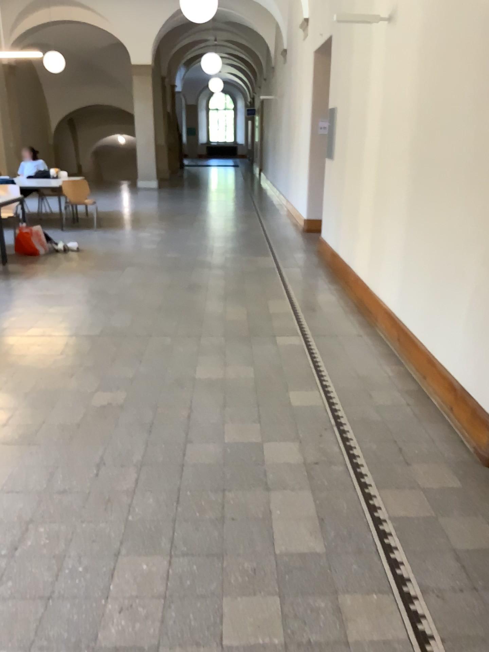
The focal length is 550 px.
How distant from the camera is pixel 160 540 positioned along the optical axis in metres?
2.17

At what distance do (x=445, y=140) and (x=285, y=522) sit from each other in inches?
91.4

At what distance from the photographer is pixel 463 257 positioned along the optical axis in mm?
2971

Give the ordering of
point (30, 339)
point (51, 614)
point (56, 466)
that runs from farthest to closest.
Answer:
point (30, 339) > point (56, 466) > point (51, 614)

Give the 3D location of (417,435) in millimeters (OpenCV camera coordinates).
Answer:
(936, 627, 2936)

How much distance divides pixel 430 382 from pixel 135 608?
87.5 inches

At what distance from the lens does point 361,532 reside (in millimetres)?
2219

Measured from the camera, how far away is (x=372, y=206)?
4781mm

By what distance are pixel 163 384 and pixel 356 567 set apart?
1.80 m

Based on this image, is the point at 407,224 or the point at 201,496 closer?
the point at 201,496

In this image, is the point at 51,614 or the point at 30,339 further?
the point at 30,339

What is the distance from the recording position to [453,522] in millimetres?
2279

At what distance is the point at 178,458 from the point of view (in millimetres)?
2721

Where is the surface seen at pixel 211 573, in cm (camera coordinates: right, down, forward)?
(-12, 94, 201)

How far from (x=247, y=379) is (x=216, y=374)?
0.71 ft

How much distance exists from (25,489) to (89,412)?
0.70m

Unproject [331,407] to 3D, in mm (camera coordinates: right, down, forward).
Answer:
(520, 526, 3242)

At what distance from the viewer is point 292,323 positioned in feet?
15.1

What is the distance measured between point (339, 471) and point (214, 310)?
2.53 m

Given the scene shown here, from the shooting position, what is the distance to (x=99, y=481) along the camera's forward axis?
2.53 meters

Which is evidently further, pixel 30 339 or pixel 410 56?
pixel 30 339

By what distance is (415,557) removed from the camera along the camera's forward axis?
6.82 feet

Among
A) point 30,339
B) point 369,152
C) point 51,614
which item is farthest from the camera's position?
point 369,152
